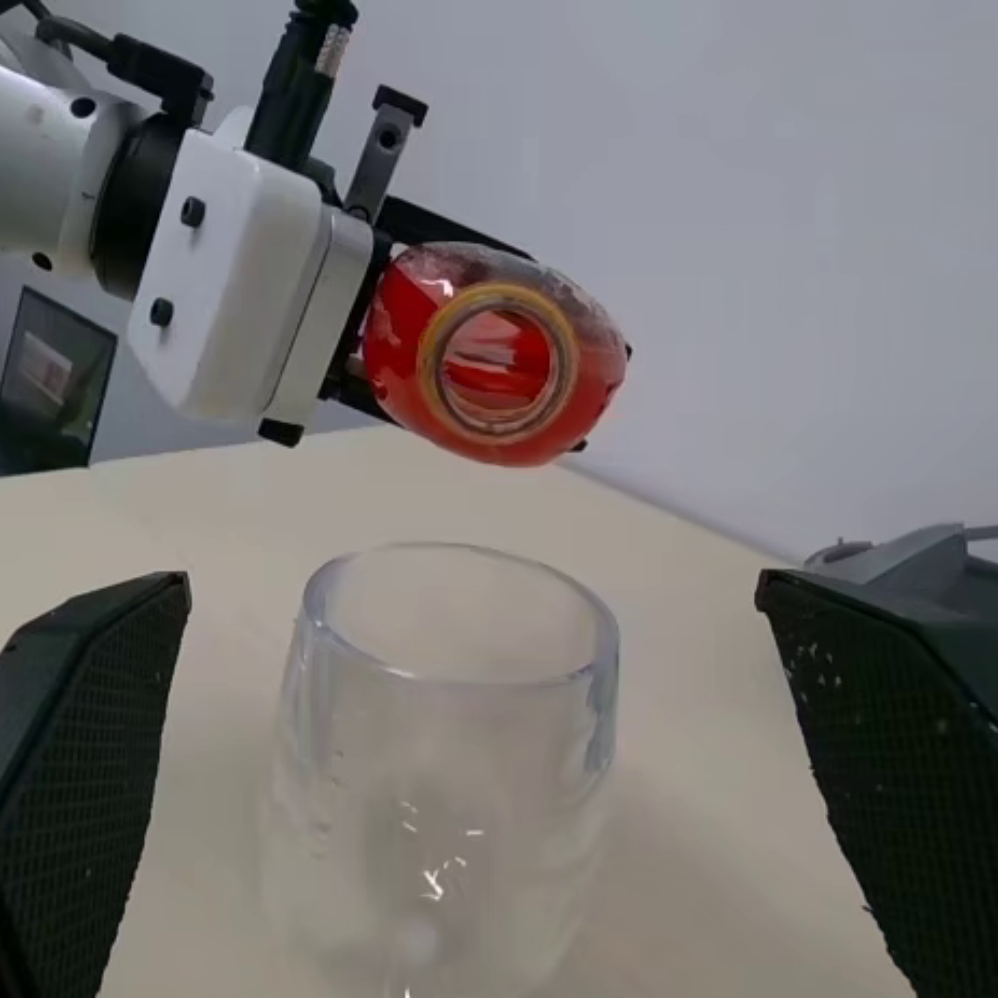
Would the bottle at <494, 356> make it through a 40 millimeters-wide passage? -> No.
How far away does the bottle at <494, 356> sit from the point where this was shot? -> 0.177 meters.
